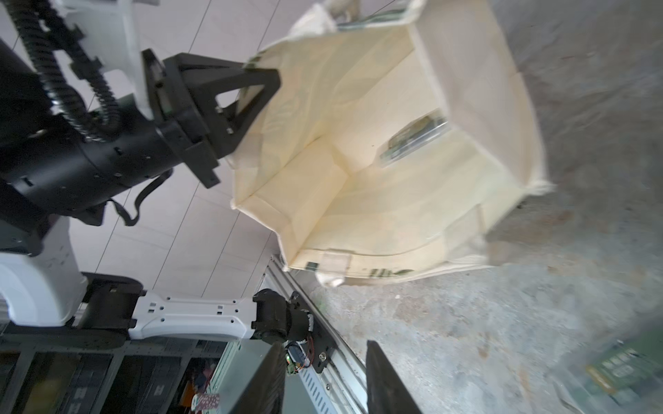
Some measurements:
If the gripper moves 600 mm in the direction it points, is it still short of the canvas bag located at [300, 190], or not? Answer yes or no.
No
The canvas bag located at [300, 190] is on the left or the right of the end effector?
The canvas bag located at [300, 190]? left.
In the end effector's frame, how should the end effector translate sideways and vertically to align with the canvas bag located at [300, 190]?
Move 34 mm left and 31 mm down.
